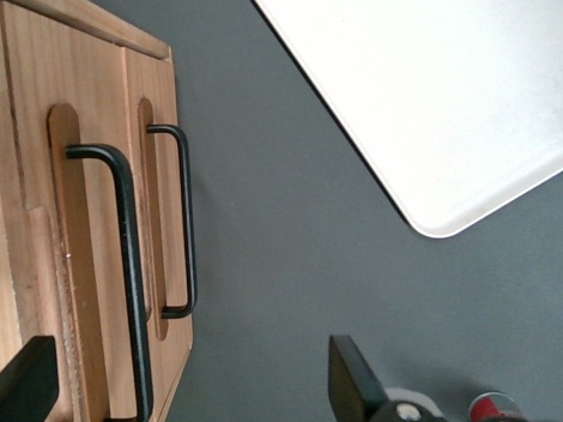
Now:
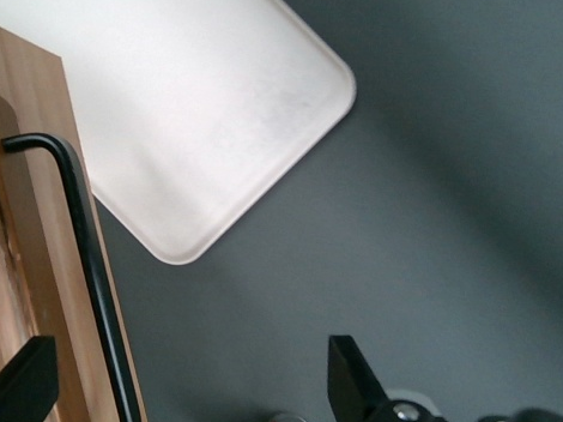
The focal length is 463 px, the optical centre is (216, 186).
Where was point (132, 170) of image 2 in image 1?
[404, 138]
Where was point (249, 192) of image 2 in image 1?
[520, 179]
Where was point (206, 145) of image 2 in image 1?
[488, 126]
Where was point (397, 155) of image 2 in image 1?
out of view
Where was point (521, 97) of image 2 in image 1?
out of view
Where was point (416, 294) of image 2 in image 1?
out of view
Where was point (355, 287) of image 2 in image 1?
out of view
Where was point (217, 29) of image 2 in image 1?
[533, 8]
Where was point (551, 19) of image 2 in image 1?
out of view
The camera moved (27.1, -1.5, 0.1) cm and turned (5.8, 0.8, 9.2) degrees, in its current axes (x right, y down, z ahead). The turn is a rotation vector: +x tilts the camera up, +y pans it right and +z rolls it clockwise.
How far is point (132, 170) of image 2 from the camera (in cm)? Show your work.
Match in image 1: (404, 138)
Lens distortion: small
Corrected for the turn = (404, 138) rotated by (-5.8, -0.8, -9.2) degrees = (389, 157)
Disparity in x = 389 - 132 = 257 px
Pixels from centre = 389 - 216 = 173 px
Depth = (focal length · move right - pixels from centre · move ahead) / disparity = (463 · 27.1 - 173 · 0.1) / 257 = (12547.3 - 17.3) / 257 = 12530 / 257 = 48.8 cm
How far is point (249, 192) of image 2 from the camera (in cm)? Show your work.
Match in image 1: (520, 179)
Lens distortion: small
Corrected for the turn = (520, 179) rotated by (-5.8, -0.8, -9.2) degrees = (509, 178)
Disparity in x = 509 - 249 = 260 px
Pixels from centre = 509 - 216 = 293 px
Depth = (focal length · move right - pixels from centre · move ahead) / disparity = (463 · 27.1 - 293 · 0.1) / 260 = (12547.3 - 29.3) / 260 = 12518 / 260 = 48.1 cm
